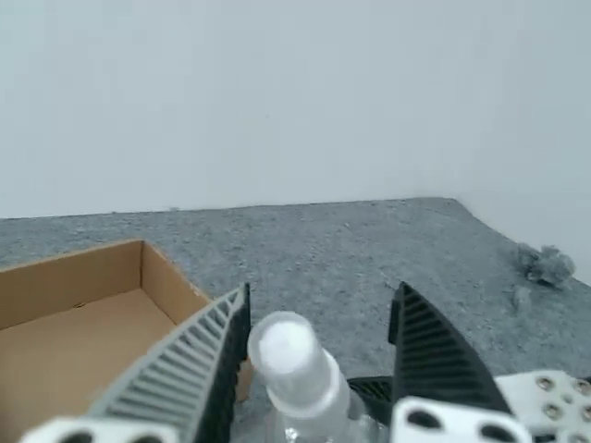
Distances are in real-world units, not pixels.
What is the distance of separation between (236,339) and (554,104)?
70.1cm

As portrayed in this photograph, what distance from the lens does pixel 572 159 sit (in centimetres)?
62.7

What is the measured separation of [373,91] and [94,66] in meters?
0.39

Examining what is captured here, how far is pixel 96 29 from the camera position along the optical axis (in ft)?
1.46

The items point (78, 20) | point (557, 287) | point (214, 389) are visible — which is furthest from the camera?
point (557, 287)

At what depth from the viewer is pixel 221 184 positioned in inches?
24.06

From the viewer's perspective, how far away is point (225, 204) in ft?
2.06

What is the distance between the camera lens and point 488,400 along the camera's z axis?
77 mm

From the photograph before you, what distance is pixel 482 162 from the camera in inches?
30.20

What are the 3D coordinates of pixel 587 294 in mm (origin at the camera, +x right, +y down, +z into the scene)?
(426, 107, 610)

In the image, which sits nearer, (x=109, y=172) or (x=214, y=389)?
(x=214, y=389)

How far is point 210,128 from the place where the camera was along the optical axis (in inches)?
22.12

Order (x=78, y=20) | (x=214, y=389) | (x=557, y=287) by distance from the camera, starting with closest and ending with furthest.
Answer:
(x=214, y=389) < (x=78, y=20) < (x=557, y=287)

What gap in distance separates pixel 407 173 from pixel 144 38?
1.654 feet

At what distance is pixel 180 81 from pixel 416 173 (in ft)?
1.55

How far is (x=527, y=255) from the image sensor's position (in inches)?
24.56

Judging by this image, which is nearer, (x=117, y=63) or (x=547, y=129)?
(x=117, y=63)

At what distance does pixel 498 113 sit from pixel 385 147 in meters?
0.20

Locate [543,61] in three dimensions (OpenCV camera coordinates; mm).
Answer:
(380, -245, 645)

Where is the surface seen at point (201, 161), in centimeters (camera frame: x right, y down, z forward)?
(-13.2, -8.4, 58.3)

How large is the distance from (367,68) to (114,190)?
0.40 metres

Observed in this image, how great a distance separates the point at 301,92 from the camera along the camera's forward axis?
1.938ft

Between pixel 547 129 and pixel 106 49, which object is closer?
pixel 106 49
